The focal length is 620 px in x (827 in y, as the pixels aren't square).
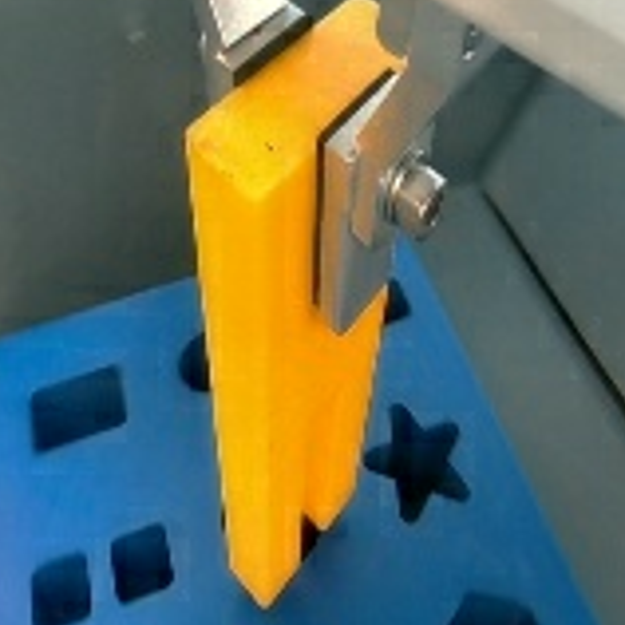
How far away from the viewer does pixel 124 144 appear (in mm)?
341

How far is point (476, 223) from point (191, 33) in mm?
206

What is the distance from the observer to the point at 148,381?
0.285 m

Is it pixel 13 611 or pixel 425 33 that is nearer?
pixel 425 33

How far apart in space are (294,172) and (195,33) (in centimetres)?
24.4

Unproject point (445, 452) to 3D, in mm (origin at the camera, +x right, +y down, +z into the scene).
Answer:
(60, 48, 282)

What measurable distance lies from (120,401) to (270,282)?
0.651 ft

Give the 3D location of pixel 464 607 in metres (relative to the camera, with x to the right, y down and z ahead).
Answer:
(0.061, 0.089, 0.245)

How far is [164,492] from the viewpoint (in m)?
0.255

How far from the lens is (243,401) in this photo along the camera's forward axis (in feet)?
0.506

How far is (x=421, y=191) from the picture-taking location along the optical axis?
11.4cm

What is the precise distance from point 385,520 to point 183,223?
7.54 inches

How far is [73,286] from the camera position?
36.0 centimetres

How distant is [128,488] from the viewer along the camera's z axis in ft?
0.836

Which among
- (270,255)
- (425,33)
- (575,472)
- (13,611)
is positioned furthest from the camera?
(575,472)

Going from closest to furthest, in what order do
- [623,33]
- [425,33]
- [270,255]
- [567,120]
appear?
1. [623,33]
2. [425,33]
3. [270,255]
4. [567,120]

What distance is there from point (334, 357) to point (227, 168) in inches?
2.54

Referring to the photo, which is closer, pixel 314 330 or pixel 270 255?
pixel 270 255

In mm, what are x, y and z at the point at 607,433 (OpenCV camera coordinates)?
(159, 49, 340)

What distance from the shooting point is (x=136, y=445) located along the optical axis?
10.48 inches

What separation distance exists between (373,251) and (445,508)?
0.477 ft

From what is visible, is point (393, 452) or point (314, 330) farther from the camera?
point (393, 452)

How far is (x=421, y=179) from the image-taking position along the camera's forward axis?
0.115 meters
